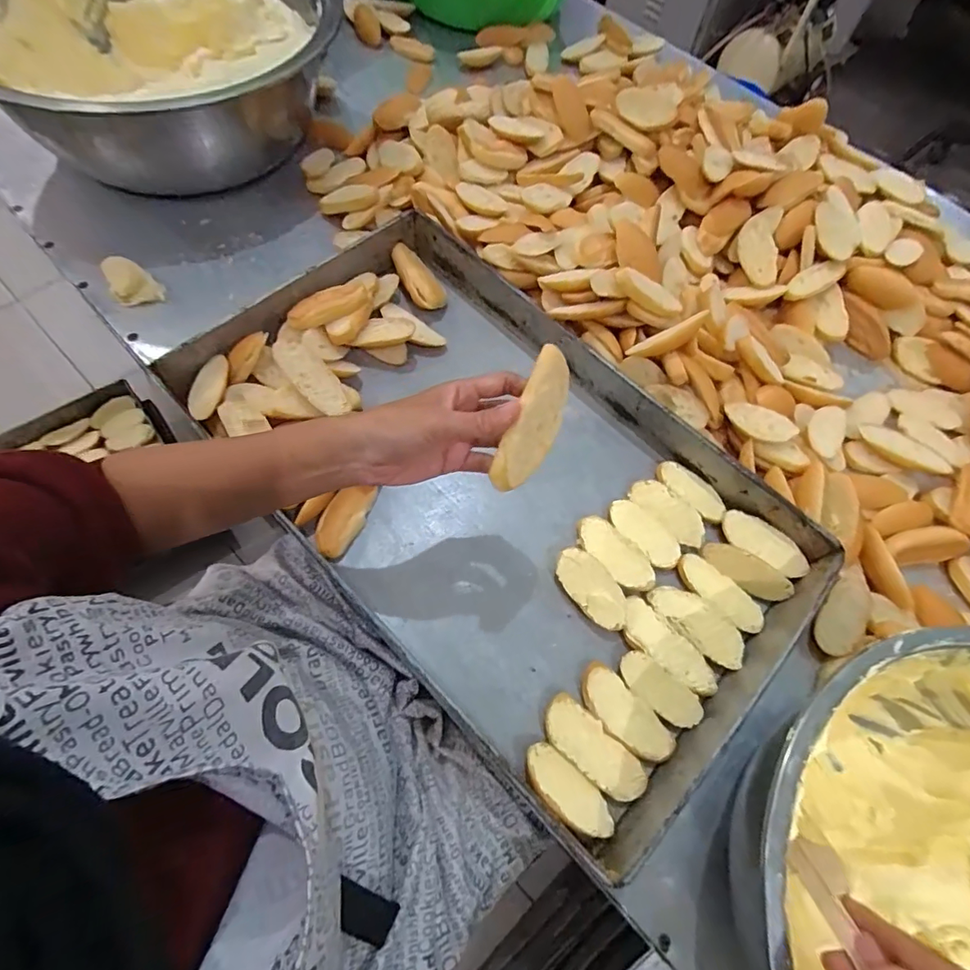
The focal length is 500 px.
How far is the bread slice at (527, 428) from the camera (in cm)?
35.1
